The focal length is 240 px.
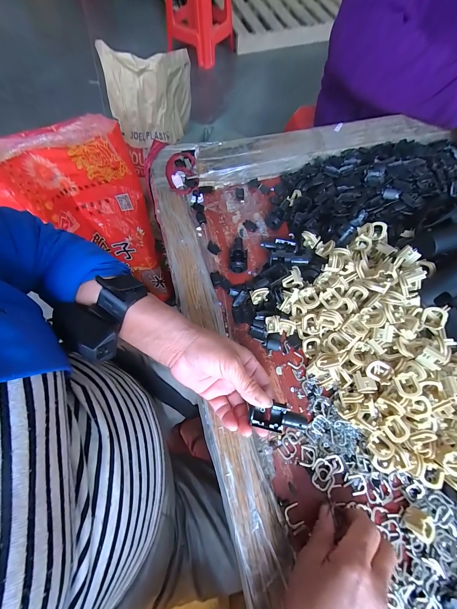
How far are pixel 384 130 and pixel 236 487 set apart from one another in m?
0.599

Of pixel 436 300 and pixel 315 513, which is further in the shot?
pixel 436 300

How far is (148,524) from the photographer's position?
25.3cm

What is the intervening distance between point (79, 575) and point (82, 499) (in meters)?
0.052

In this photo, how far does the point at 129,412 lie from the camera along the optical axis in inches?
11.05

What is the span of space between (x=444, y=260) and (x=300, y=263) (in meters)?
0.166

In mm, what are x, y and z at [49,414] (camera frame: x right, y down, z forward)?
(-124, 77, 170)

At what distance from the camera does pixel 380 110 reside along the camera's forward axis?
0.466 metres

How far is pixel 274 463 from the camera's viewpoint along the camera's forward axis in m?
0.266

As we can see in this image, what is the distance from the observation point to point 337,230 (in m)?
0.347

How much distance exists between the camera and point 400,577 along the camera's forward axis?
0.232 m

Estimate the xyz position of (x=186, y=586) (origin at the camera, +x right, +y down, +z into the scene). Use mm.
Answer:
(-55, 369, 320)

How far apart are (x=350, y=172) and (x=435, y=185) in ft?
0.387

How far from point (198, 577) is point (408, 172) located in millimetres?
634

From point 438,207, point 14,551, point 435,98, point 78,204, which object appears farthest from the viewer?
point 78,204

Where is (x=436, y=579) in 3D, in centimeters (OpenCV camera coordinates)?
(19.5, 25.8, 23.0)

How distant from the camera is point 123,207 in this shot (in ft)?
2.358

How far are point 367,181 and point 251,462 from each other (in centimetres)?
40.9

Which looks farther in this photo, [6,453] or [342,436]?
[342,436]

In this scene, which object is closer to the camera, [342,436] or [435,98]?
[342,436]

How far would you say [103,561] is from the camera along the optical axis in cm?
20.9

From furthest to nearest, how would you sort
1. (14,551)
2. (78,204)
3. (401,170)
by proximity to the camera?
(78,204)
(401,170)
(14,551)

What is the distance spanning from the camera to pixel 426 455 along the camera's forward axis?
0.842ft
